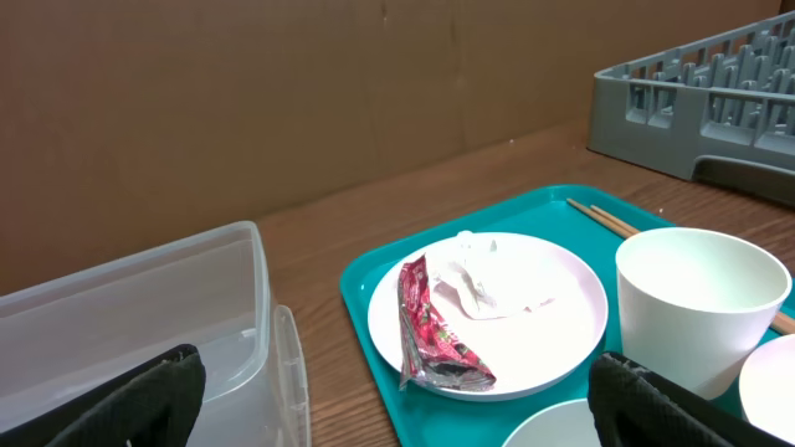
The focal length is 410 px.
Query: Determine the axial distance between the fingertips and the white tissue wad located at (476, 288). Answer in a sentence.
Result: The axial distance from the jaws to the white tissue wad located at (476, 288) is 19.4 centimeters.
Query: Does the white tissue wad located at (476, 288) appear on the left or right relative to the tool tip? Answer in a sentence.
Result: For alignment with the white tissue wad located at (476, 288), the direction of travel is right.
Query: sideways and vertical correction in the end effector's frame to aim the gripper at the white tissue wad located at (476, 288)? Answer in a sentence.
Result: It's 6.2 centimeters to the right and 11.3 centimeters down in the gripper's frame.
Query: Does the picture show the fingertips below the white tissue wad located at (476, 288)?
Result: Yes.
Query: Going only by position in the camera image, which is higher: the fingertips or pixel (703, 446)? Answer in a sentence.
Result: The fingertips are higher in the camera image.
